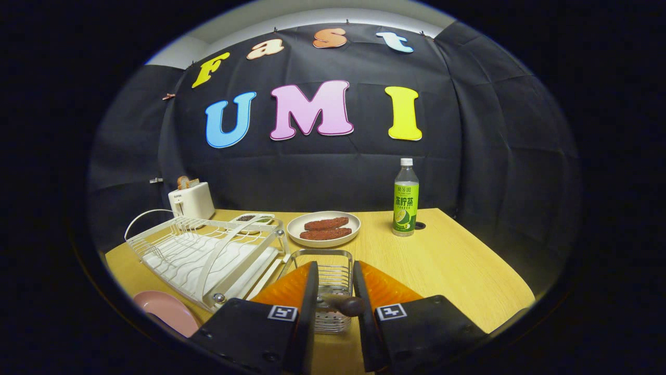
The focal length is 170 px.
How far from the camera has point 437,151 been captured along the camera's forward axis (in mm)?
672

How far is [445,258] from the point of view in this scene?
0.28 metres

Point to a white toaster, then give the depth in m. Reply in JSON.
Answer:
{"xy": [191, 200], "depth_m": 0.440}

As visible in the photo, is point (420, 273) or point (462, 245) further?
point (462, 245)

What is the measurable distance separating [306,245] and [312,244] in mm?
21

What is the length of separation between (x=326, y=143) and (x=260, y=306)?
2.214ft

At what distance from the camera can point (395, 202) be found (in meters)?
0.41

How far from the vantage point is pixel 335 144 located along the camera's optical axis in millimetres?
665

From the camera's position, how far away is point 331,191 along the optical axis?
2.318 ft

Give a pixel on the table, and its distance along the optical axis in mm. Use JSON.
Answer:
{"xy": [452, 260], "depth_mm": 265}

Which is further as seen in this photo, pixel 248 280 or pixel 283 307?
pixel 248 280

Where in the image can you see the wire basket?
(322, 262)

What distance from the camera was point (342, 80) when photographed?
60.1 cm

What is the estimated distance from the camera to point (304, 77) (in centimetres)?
59.6

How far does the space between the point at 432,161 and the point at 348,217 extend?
1.660ft

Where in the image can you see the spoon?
(344, 305)

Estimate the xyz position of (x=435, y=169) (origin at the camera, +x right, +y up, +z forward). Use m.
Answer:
(0.458, 0.133, 0.690)

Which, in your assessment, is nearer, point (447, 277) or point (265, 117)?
point (447, 277)

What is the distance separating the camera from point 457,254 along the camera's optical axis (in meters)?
0.28

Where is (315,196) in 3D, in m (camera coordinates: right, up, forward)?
(-0.092, -0.010, 0.712)

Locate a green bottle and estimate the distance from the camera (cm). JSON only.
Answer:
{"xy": [406, 200], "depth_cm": 38.1}

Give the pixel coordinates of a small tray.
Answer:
(253,218)

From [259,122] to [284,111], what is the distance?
0.424 ft
